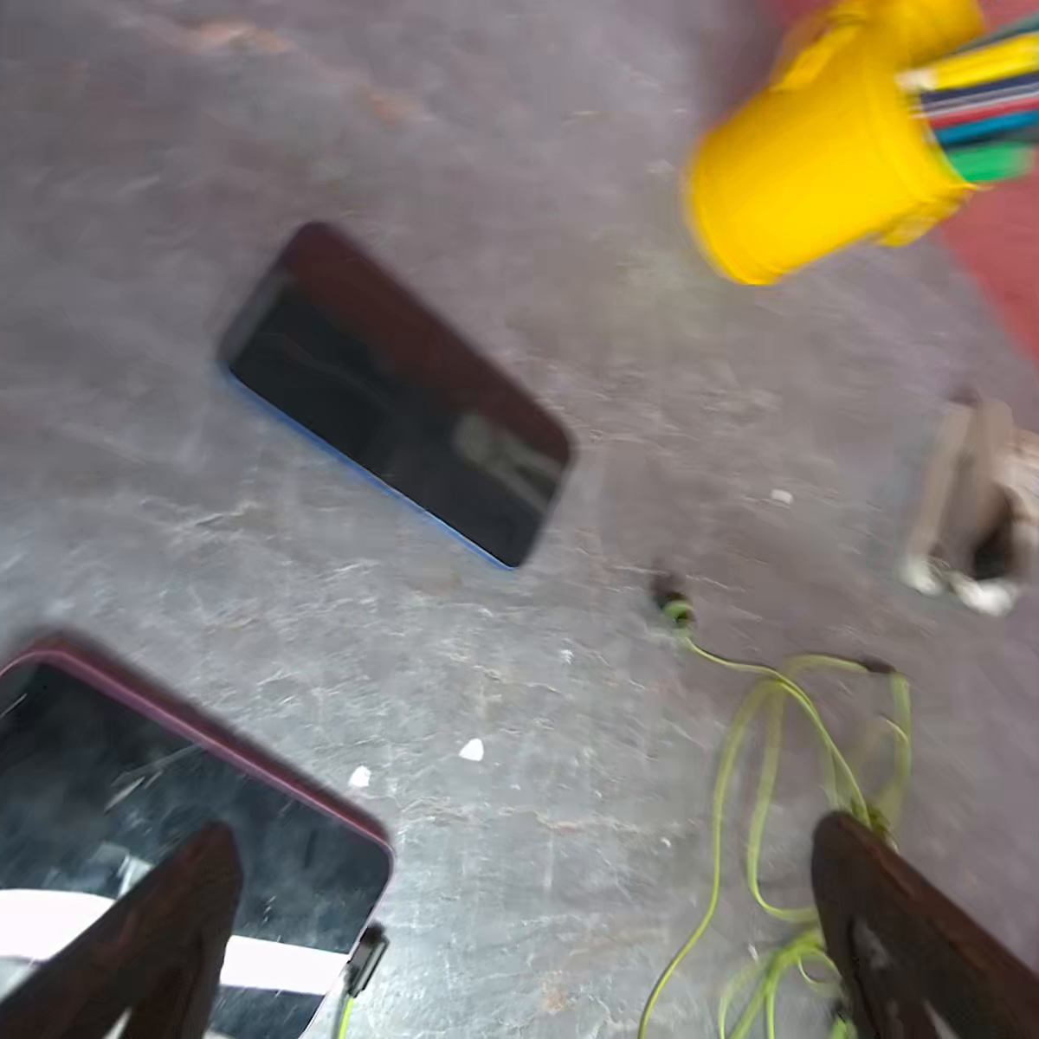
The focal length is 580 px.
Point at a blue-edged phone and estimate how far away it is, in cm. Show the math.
Location: (334, 344)
Opposite edges: (259, 285), (553, 504)
Span in pixels = √((553 - 259)² + (504 - 285)²) = 367 px
Physical span ≈ 14.3 cm
Distance from the camera = focal length × physical span / span in pixels = 580 × 14.3 / 367 = 22.6 cm
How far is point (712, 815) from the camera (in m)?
0.320
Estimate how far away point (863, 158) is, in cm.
26.4
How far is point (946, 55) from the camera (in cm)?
26.5
